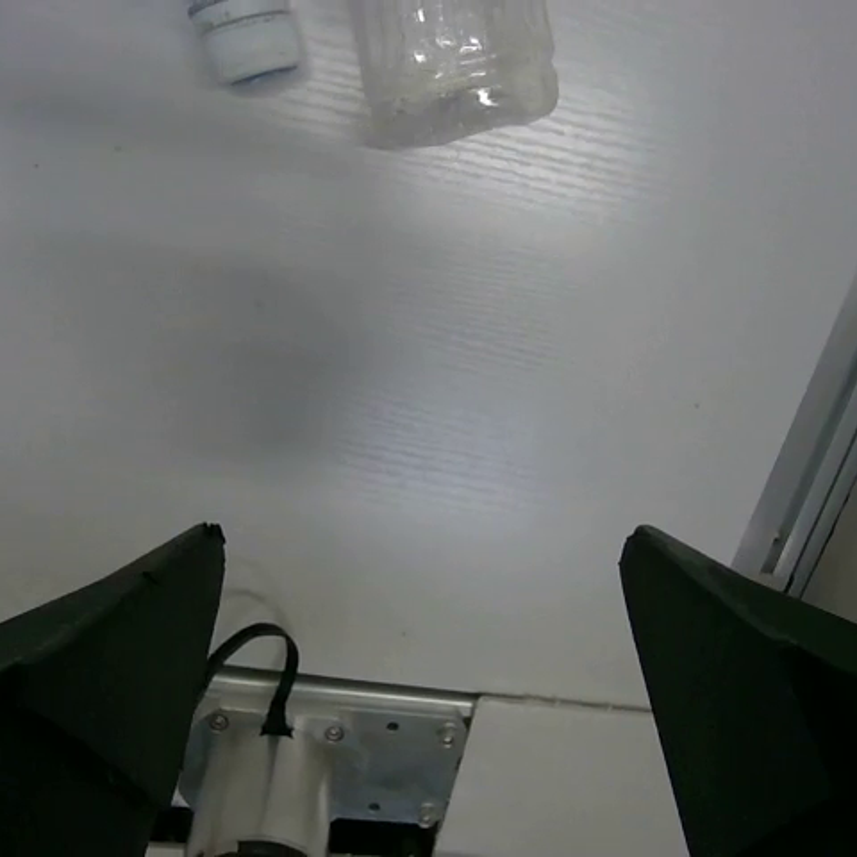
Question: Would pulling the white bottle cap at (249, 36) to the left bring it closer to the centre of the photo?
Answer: no

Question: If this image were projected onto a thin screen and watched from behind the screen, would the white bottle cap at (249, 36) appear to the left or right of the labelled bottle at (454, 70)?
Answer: right

